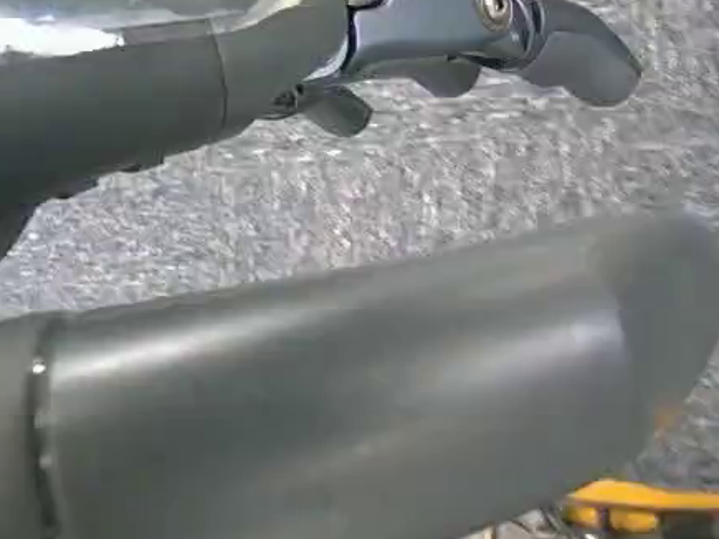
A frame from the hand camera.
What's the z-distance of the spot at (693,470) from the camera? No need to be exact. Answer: around 0.25 m
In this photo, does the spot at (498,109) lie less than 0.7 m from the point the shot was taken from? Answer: yes
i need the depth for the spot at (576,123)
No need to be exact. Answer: around 0.28 m
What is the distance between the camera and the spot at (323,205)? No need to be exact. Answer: around 0.34 m
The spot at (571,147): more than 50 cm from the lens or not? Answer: no
